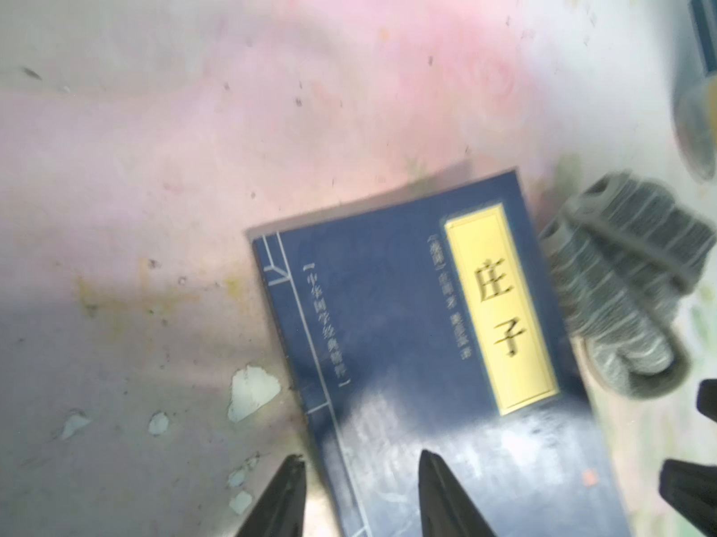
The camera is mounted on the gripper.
From the camera's point of view, is the surface at (x=577, y=22) more than 400 mm away?
[A] Yes [B] No
[B]
Let me know the depth of the surface at (x=183, y=300).
[A] 184 mm [B] 110 mm [C] 306 mm [D] 510 mm
[B]
Is it more than 200 mm from the camera to the surface at (x=19, y=285)?
[A] No [B] Yes
[A]
What's nearer the camera in this picture, the surface at (x=208, y=458) or the surface at (x=321, y=207)?
[A] the surface at (x=208, y=458) [B] the surface at (x=321, y=207)
[A]
What's the depth to the surface at (x=374, y=407)?
[A] 260 mm [B] 119 mm [C] 567 mm
[B]
Give me the range from the camera to the surface at (x=294, y=281).
[A] 57 mm [B] 118 mm
[B]
How distant is the surface at (x=374, y=407) from the surface at (x=183, y=300)?
[A] 40 mm [B] 172 mm [C] 19 mm [D] 83 mm
[D]
